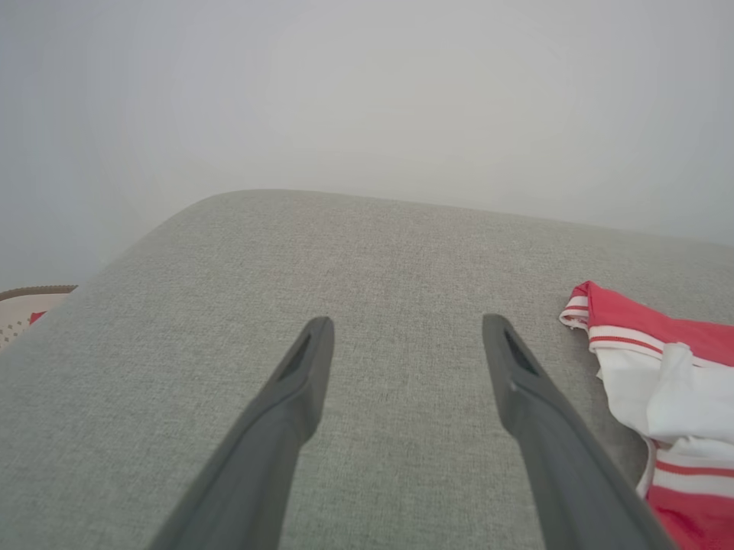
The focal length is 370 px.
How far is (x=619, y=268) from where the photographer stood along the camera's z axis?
31.2cm

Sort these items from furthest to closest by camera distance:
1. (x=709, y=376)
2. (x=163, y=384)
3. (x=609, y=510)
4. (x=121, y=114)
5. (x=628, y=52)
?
(x=121, y=114)
(x=628, y=52)
(x=163, y=384)
(x=709, y=376)
(x=609, y=510)

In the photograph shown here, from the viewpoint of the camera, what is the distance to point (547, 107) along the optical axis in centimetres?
52.9

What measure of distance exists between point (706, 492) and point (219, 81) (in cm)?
72.3

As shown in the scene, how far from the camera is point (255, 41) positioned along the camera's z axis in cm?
57.2

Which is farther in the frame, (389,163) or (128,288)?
(389,163)

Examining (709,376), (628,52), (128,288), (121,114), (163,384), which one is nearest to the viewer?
(709,376)

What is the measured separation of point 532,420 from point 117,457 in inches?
8.18

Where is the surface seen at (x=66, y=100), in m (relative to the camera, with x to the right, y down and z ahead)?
(-0.502, -0.293, 0.680)

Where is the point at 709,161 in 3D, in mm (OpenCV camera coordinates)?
(528, -179, 511)

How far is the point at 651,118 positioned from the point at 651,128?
0.015 metres

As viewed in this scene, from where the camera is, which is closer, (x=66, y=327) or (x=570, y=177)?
(x=66, y=327)

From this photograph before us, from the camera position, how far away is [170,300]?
0.294m

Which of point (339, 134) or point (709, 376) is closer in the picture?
point (709, 376)

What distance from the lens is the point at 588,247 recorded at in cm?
34.6

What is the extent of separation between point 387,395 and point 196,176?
0.643 meters

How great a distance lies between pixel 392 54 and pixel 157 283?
0.442 meters

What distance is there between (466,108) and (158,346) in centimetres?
51.0

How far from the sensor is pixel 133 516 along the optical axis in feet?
0.557

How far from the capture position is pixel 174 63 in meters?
0.613

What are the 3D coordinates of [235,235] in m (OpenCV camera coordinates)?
(-0.124, -0.037, 0.375)

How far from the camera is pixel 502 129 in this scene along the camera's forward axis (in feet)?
1.839

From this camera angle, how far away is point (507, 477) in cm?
17.2
